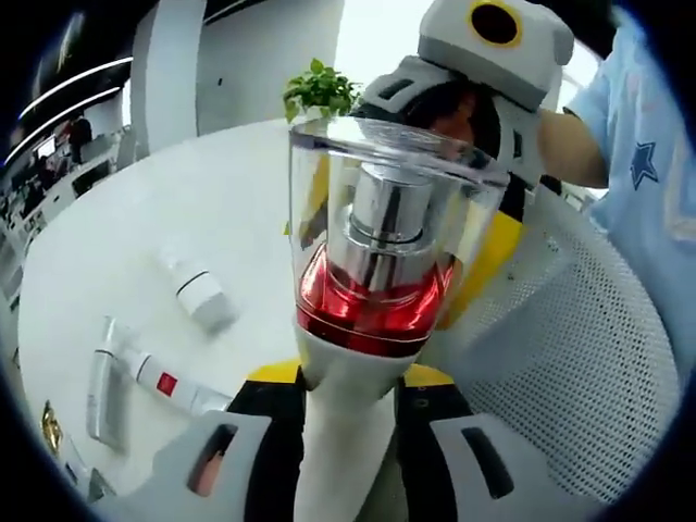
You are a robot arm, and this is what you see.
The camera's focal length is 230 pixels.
[request] Please report the distance between the lens and point x=324, y=368.
[reply] 73 millimeters
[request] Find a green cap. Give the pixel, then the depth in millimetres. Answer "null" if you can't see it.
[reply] null
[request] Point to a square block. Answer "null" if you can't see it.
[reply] null
[request] How far from the camera would you say point x=334, y=373 is?
[reply] 72 millimeters
[request] Looking at this photo, what's the depth of the small white bottle at x=202, y=295? Answer "null" if you can't see it.
[reply] 161 millimeters
